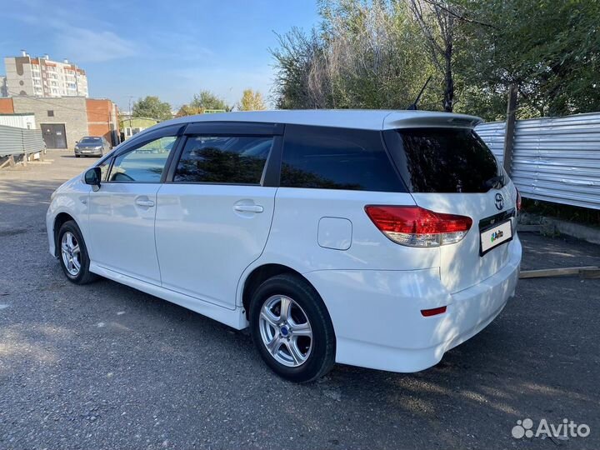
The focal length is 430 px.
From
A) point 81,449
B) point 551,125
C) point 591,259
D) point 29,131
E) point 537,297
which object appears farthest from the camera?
point 29,131

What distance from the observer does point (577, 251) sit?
599 cm

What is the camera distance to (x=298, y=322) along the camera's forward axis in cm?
292

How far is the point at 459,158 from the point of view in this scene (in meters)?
2.85

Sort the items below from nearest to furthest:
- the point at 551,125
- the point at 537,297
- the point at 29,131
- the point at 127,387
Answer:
the point at 127,387 < the point at 537,297 < the point at 551,125 < the point at 29,131

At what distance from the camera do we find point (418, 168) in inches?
100.0

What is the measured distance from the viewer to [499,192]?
9.91 ft

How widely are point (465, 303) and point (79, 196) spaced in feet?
12.9

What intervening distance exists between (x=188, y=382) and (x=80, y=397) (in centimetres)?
68

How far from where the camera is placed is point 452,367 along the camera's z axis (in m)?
3.19

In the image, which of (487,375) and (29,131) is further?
(29,131)

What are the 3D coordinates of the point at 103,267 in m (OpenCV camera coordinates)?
(-1.98, 0.42, 4.38)

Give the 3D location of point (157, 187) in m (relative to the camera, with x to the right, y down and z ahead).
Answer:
(-1.21, -0.32, 3.71)

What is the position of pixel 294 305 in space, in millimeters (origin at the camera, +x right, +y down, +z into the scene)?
(-36, 532, 2877)

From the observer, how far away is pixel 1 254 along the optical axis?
20.0 feet

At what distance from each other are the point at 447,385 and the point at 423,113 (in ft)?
5.99

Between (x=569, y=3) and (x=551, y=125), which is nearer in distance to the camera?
(x=569, y=3)

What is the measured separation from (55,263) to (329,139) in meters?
4.53

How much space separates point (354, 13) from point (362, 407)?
15.9 m

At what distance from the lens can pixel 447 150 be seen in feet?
9.23

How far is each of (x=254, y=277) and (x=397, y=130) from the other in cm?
140

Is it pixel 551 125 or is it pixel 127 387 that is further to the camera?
pixel 551 125

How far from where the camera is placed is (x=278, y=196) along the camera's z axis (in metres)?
2.87
